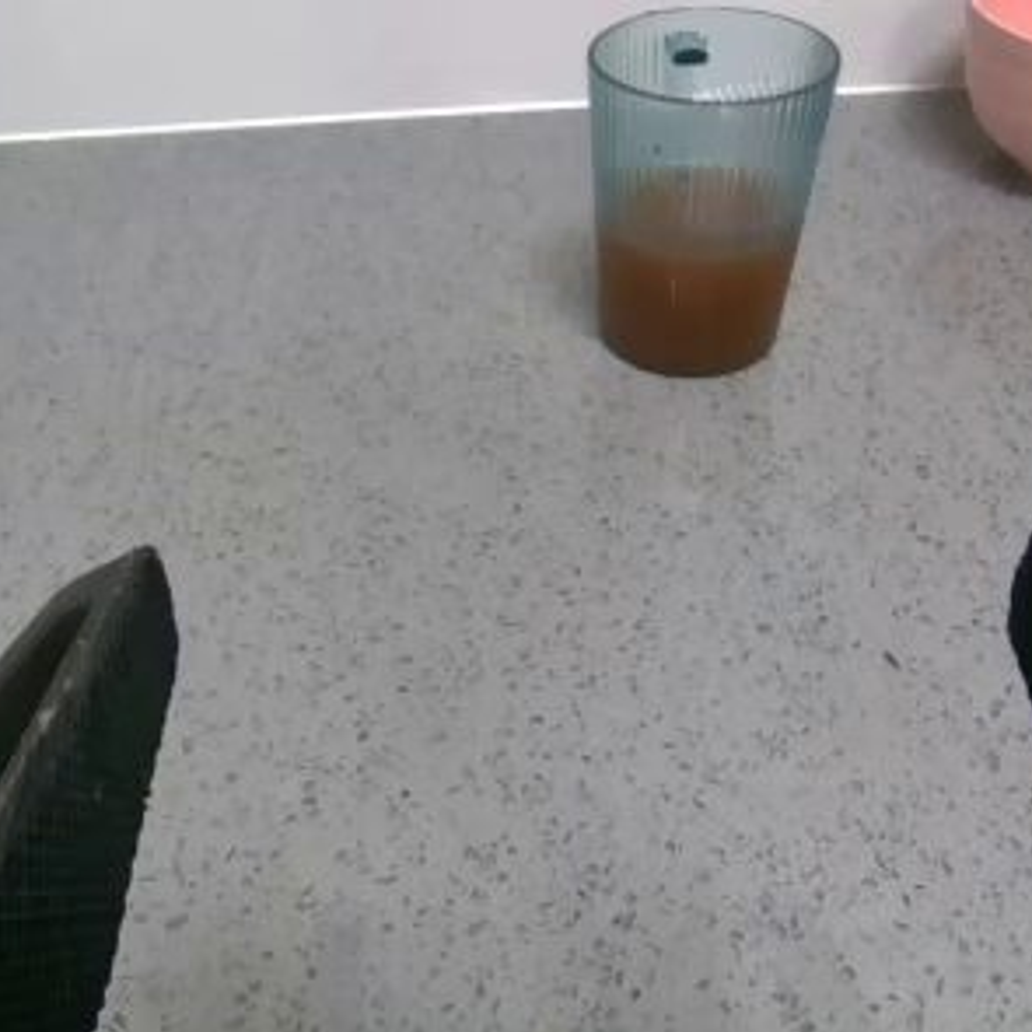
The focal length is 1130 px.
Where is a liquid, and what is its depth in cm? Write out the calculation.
Location: (701, 246)
Edge pixels: (599, 272), (788, 272)
Size in the image = 788 - 599 = 189 px
Real size ~ 6.8 cm
Depth = focal length * real size / size in the image = 1130 * 6.8 / 189 = 40.7 cm
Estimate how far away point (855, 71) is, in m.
0.606
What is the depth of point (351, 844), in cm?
29.6
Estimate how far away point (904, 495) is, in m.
0.383
